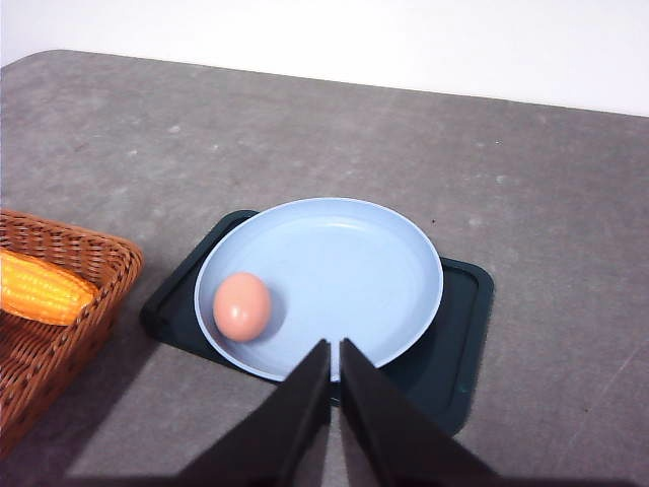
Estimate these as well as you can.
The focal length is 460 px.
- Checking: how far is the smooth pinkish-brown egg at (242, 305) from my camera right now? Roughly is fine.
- 34cm
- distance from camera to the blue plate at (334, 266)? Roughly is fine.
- 40cm
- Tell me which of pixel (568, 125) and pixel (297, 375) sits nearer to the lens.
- Pixel (297, 375)
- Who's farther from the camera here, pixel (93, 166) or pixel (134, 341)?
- Pixel (93, 166)
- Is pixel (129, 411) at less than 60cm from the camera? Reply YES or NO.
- YES
